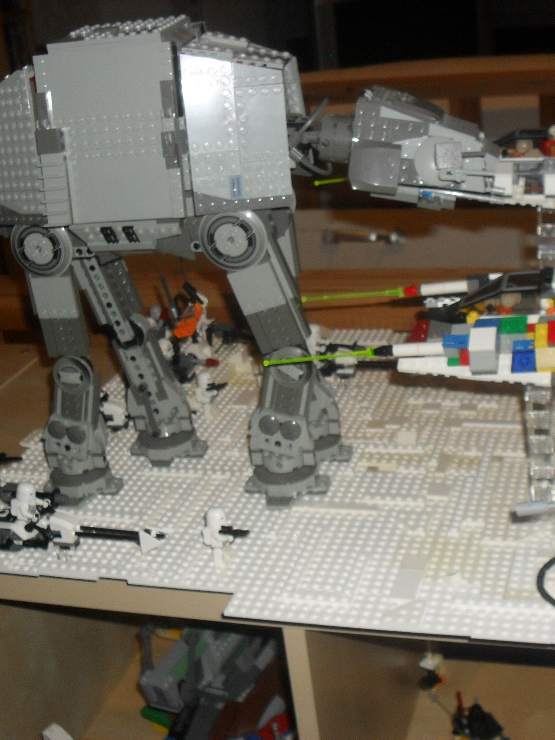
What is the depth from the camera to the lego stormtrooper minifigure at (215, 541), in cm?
68.3
